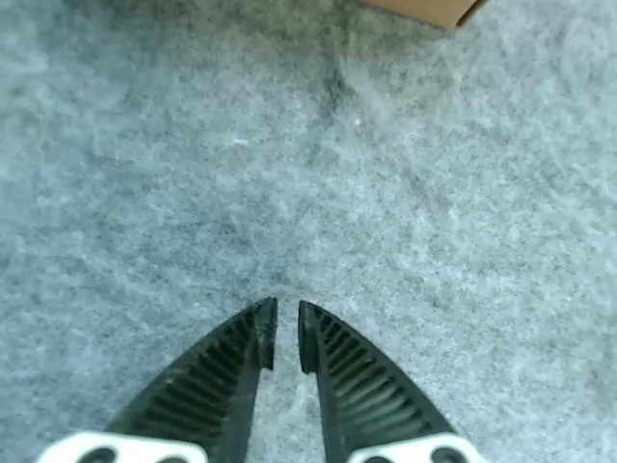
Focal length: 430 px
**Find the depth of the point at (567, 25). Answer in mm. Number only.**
151

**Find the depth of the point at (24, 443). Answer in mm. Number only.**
115

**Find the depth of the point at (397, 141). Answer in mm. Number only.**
138

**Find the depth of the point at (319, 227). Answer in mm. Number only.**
132

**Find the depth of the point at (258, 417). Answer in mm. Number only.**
125

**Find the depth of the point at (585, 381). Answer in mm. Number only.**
142

